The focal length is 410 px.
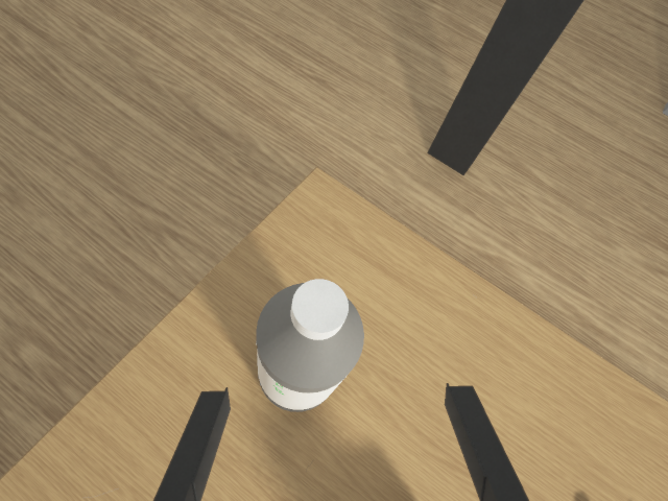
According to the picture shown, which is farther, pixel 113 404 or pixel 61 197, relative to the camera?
pixel 61 197

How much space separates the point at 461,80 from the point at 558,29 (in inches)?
35.59

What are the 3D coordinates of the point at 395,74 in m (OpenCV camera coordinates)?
(0.297, -0.857, 1.989)

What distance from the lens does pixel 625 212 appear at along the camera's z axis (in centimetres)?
178.8

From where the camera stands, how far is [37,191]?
1408 millimetres

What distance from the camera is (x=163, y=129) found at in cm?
161.6

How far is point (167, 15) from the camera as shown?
76.39 inches

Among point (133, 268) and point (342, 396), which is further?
point (133, 268)

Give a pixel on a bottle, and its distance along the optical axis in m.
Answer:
(307, 343), 0.226 m

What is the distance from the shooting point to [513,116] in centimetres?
197.6

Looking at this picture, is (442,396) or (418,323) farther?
(418,323)

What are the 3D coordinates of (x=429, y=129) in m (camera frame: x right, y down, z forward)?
(0.431, -0.545, 1.844)

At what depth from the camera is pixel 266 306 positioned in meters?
0.259

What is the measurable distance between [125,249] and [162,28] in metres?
1.160

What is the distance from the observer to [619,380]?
0.397m

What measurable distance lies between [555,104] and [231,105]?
5.250 ft

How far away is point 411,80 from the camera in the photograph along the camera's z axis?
78.17 inches

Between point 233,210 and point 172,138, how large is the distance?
16.20 inches
